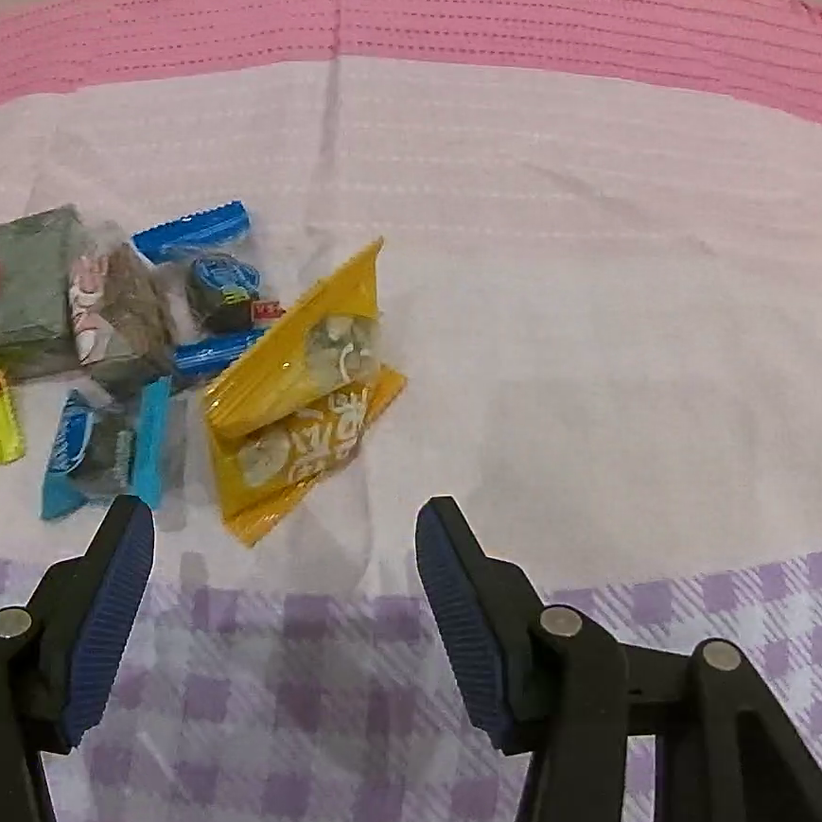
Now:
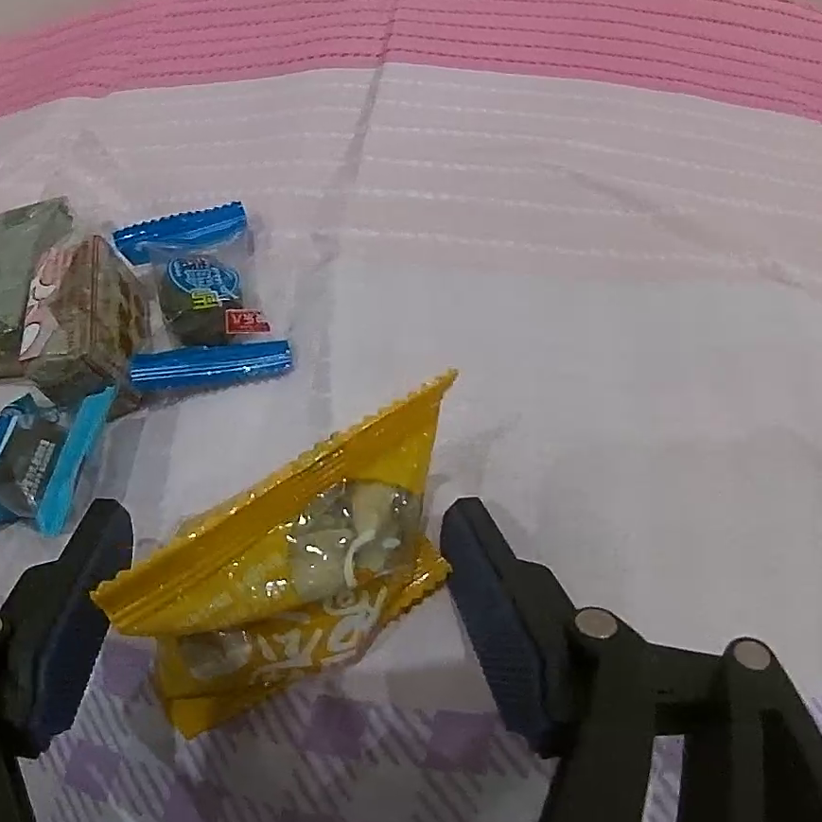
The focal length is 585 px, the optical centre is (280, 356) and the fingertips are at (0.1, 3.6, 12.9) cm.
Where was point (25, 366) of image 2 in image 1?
[85, 368]
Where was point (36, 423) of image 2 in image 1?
[104, 416]
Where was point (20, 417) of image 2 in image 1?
[91, 413]
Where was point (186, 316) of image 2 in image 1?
[221, 311]
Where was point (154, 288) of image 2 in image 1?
[174, 283]
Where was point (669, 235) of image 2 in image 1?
[611, 214]
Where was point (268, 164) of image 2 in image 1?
[252, 161]
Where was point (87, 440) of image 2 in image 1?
[156, 425]
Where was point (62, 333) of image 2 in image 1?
[121, 336]
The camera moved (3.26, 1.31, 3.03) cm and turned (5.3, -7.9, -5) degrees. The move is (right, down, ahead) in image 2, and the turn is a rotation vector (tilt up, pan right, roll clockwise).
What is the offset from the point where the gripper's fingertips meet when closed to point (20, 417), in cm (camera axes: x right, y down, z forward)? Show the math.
Match in image 1: (91, 413)
Lens distortion: too large to triangulate
Depth ≈ 13.9 cm
Right of the camera ≈ -6.7 cm
Down from the camera ≈ 1.6 cm
From the fingertips = (right, down, depth) - fingertips = (-6.7, 1.6, 13.9) - (0.1, 3.6, 12.9) = (-6.8, -2.0, 1.0) cm
Between the fingers? no
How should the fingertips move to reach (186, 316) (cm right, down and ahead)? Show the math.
Match in image 1: (221, 311)
Lens distortion: small
With the camera's turn undone = (221, 311) rotated by (-5.3, 7.9, 5) degrees = (304, 364)
Disparity in x = 304 - 186 = 118 px
Pixels from centre = 304 - 280 = 24 px
Depth = (focal length * move right - pixels from centre * move ahead) / disparity = (585 * 3.26 - 24 * 3.03) / 118 = (1907.1 - 72.72) / 118 = 1834.38 / 118 = 15.5 cm
Right of the camera = (x - centre x) * depth / focal length = (186 - 280) * 15.5 / 585 = -2.5 cm
Down from the camera = (y - centre y) * depth / focal length = (316 - 356) * 15.5 / 585 = -1.1 cm
From the fingertips = (right, down, depth) - fingertips = (-2.5, -1.1, 15.5) - (0.1, 3.6, 12.9) = (-2.6, -4.7, 2.6) cm
Between the fingers? no
